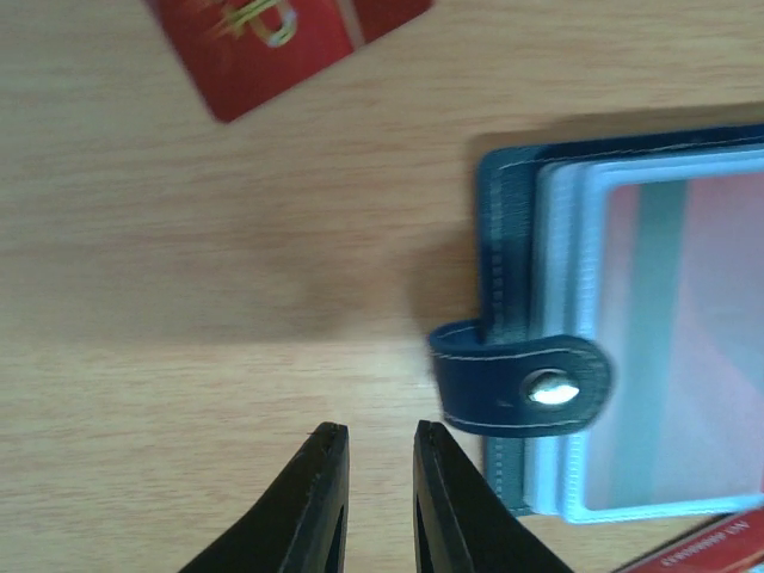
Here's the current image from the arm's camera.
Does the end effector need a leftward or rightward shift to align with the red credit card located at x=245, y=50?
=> Left.
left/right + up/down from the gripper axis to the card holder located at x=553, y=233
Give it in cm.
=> Right by 3.7 cm, up by 3.7 cm.
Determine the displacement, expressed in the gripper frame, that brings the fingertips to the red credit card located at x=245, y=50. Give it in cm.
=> Left by 2.9 cm, up by 7.3 cm, forward by 3.8 cm.
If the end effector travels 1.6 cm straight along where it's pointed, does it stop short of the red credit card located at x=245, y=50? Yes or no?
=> Yes.
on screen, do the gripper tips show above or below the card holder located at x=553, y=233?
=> Below.
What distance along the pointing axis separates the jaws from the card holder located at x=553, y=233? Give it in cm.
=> 2.6 cm.
